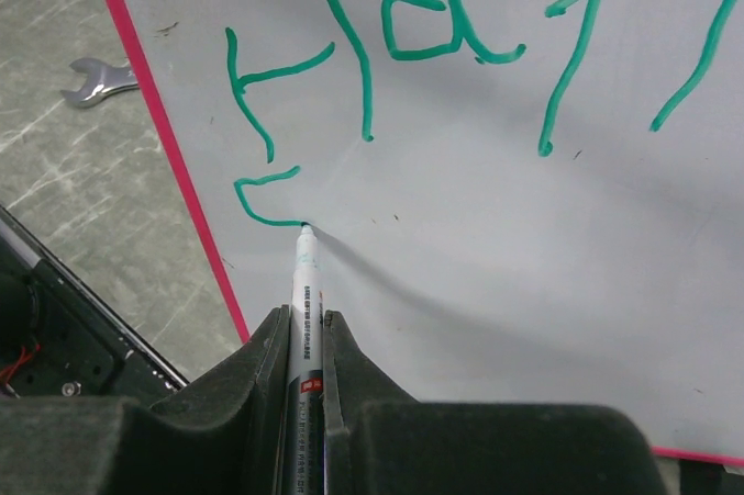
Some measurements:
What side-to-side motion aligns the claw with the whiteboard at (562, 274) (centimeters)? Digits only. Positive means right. 9.6
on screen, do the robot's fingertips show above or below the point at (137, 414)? above
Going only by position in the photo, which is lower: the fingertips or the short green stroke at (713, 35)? the fingertips
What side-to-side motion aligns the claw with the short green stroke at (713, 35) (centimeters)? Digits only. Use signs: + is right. 10.4
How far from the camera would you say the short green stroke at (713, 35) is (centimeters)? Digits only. 11.9
